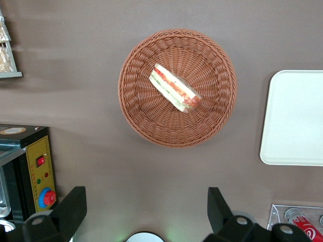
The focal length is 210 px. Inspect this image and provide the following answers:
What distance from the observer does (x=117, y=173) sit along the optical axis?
65.2cm

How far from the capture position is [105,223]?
0.71 metres

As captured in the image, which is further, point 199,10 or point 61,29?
point 61,29

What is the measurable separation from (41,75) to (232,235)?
0.65 m

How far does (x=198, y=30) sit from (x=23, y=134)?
541mm

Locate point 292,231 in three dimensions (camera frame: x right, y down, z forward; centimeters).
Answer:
(5.9, 5.0, 9.1)

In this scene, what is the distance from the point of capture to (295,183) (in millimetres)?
609

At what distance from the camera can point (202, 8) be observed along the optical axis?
1.670ft

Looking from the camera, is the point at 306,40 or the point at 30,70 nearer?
the point at 306,40

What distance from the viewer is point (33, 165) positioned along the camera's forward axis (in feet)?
1.86

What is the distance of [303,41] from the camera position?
50.7cm

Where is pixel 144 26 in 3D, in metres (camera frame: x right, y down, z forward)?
(-0.044, -0.242, 0.532)

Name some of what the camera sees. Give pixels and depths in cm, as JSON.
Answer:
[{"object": "yellow panel", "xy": [41, 173], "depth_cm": 60.4}, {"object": "tray", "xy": [301, 118], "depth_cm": 55.6}, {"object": "basket", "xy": [136, 116], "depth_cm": 56.1}, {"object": "sandwich", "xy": [175, 88], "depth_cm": 47.0}]

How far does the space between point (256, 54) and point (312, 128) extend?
0.26m

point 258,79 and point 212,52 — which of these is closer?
point 212,52

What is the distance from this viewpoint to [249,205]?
64.3 centimetres

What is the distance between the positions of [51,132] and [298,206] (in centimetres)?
79.6

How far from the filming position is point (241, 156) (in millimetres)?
601
